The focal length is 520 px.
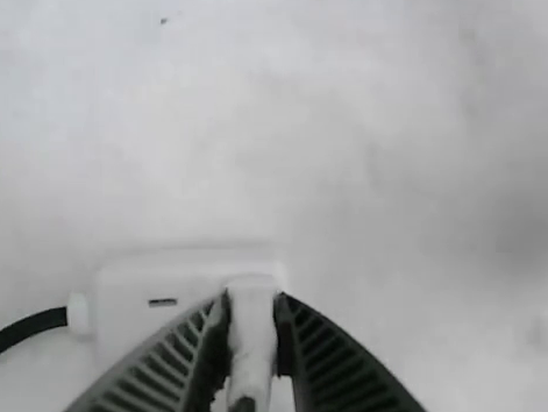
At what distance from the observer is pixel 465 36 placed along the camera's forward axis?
0.140m

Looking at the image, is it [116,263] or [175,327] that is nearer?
[175,327]

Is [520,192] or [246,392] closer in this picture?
[246,392]

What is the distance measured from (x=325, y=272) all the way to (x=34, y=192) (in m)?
0.083

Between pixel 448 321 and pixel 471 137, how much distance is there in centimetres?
5.4

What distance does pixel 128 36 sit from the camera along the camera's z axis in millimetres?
136

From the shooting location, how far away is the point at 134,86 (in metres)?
0.138

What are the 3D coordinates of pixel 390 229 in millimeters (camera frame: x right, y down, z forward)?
(33, 7, 149)

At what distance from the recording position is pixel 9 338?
15.0cm

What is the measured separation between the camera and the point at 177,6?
13.5 centimetres

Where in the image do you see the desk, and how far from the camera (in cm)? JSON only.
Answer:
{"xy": [389, 112], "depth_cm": 14.3}

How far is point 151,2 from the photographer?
0.134 meters

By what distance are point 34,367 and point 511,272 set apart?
142 mm

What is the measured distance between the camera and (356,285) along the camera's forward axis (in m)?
0.152

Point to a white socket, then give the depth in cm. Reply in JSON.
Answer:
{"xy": [150, 284], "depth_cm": 14.3}

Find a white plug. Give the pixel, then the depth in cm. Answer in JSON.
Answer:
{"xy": [250, 342], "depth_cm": 11.7}

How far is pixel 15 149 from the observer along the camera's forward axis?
14.0cm

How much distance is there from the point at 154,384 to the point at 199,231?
5.7cm

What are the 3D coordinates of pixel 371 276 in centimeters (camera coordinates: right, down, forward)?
(2.8, 2.0, 15.2)

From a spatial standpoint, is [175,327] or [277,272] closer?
[175,327]
